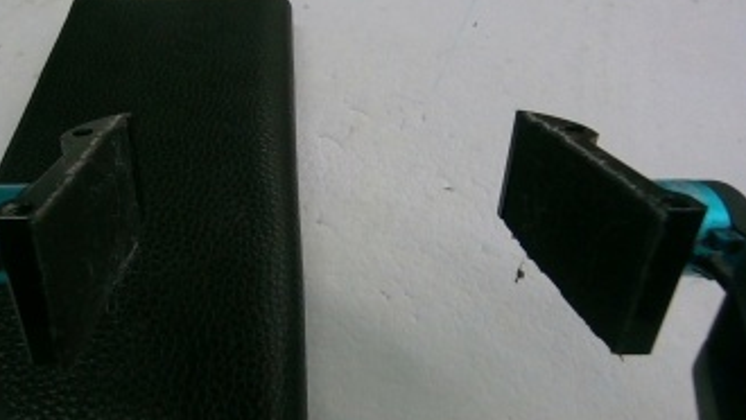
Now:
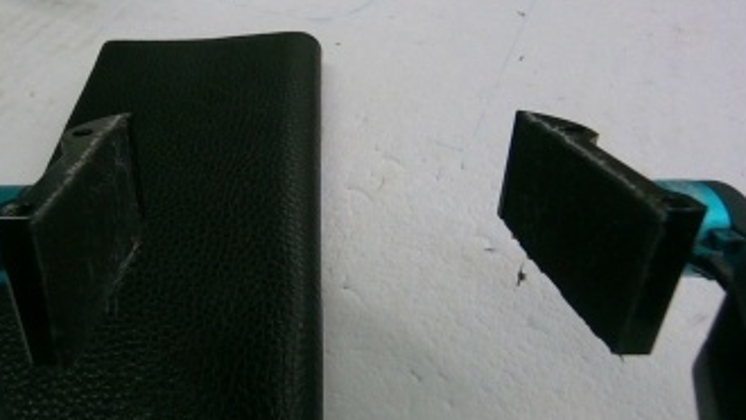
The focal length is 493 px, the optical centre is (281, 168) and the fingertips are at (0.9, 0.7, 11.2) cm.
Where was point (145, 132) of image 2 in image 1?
[124, 79]
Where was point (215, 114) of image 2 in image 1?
[193, 63]
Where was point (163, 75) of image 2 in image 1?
[139, 27]
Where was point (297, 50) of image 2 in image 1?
[269, 9]
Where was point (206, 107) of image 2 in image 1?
[184, 57]
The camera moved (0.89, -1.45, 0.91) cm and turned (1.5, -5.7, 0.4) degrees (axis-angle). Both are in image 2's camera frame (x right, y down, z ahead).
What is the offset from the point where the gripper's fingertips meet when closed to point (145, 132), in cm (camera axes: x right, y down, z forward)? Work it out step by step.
Match in image 1: (124, 79)
Lens distortion: small
Without the rotation = (124, 79) rotated by (-1.5, 5.7, -0.4) degrees = (177, 95)
Disparity in y = 95 − 132 = -37 px
Pixels from centre = 95 − 168 = -73 px
Depth = (focal length × move down − pixels from centre × move ahead) ÷ disparity = (493 × (-1.45) − (-73) × 0.91) ÷ (-37) = (-714.85 − (-66.43)) ÷ (-37) = -648.42 ÷ (-37) = 17.5 cm
Right of the camera = (x − centre x) × depth ÷ focal length = (145 − 281) × 17.5 ÷ 493 = -4.8 cm
Down from the camera = (y − centre y) × depth ÷ focal length = (132 − 168) × 17.5 ÷ 493 = -1.3 cm
From the fingertips = (right, down, depth) − fingertips = (-4.8, -1.3, 17.5) − (0.9, 0.7, 11.2) = (-5.7, -2.0, 6.3) cm
Between the fingers? no
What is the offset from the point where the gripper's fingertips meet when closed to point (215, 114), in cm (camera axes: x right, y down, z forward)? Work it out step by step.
Match in image 1: (193, 63)
Lens distortion: small
Without the rotation = (193, 63) rotated by (-1.5, 5.7, -0.4) degrees = (243, 78)
Disparity in y = 78 − 114 = -36 px
Pixels from centre = 78 − 168 = -90 px
Depth = (focal length × move down − pixels from centre × move ahead) ÷ disparity = (493 × (-1.45) − (-90) × 0.91) ÷ (-36) = (-714.85 − (-81.9)) ÷ (-36) = -632.95 ÷ (-36) = 17.6 cm
Right of the camera = (x − centre x) × depth ÷ focal length = (215 − 281) × 17.6 ÷ 493 = -2.4 cm
Down from the camera = (y − centre y) × depth ÷ focal length = (114 − 168) × 17.6 ÷ 493 = -1.9 cm
From the fingertips = (right, down, depth) − fingertips = (-2.4, -1.9, 17.6) − (0.9, 0.7, 11.2) = (-3.3, -2.6, 6.4) cm
Between the fingers? no
